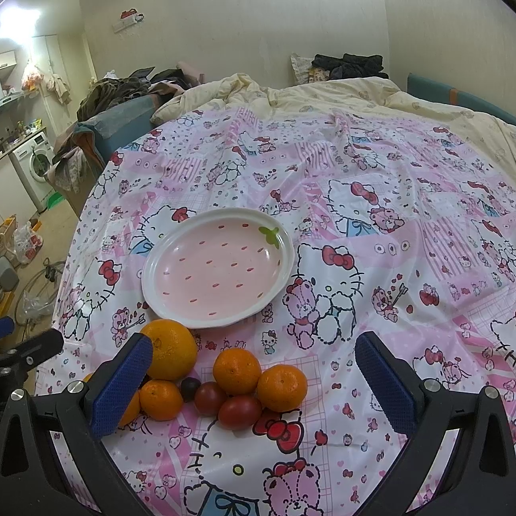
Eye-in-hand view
Pretend the robot grabs the pink cartoon cloth at pixel (423, 259) and brings it to the dark plum at pixel (189, 388). Does the gripper carry it left or right in the frame?
A. right
B. left
Answer:
B
Considering the gripper fingers open to 10 cm, is the pink strawberry-pattern plate at pixel (215, 271) narrow enough to fit between them?
A. No
B. Yes
Answer:
A
Measured from the camera, is the pink strawberry-pattern plate at pixel (215, 271) closer or farther than the dark plum at pixel (189, 388)?
A. farther
B. closer
Answer:
A
Getting the pink cartoon cloth at pixel (423, 259) to the pink strawberry-pattern plate at pixel (215, 271) means moving it which way on screen, right or left?
A. right
B. left
Answer:
B
For reaching the pink cartoon cloth at pixel (423, 259), does the dark plum at pixel (189, 388) go up or down in the picture?
A. up
B. down
Answer:
A
In the image, does the pink strawberry-pattern plate at pixel (215, 271) appear up or down from the dark plum at pixel (189, 388)?
A. down
B. up
Answer:
B
